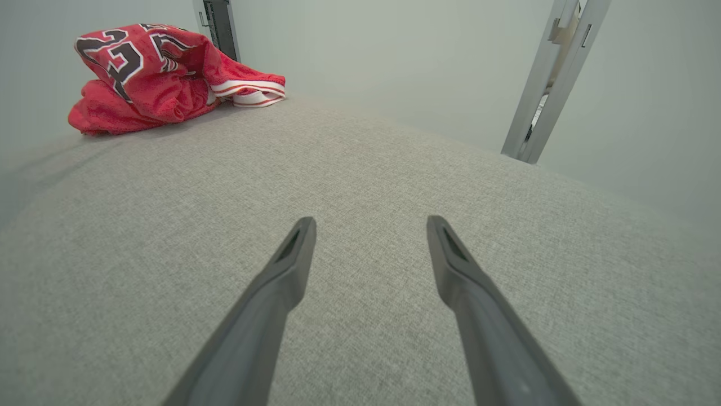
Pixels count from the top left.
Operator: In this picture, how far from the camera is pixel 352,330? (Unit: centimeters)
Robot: 14.5 cm
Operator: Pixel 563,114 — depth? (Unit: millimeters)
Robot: 523 mm
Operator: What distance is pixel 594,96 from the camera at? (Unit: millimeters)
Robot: 481 mm
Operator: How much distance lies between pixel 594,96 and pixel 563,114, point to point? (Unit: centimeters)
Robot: 5.4 cm
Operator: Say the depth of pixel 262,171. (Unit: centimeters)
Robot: 26.3 cm
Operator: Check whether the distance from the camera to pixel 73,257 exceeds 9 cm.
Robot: yes
